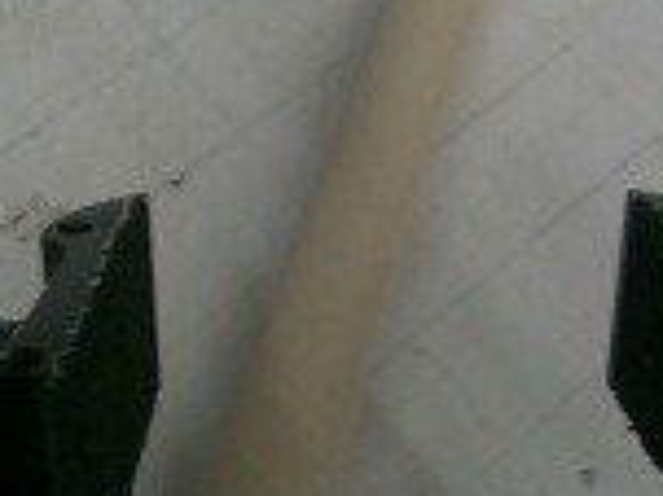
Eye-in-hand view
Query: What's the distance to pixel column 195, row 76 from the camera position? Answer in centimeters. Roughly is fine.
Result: Around 14 cm.
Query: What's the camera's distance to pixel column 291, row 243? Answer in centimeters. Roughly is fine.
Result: Around 14 cm.
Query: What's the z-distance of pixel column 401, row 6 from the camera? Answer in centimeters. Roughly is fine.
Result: Around 15 cm.
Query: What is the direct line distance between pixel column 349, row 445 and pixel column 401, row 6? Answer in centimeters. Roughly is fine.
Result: Around 7 cm.
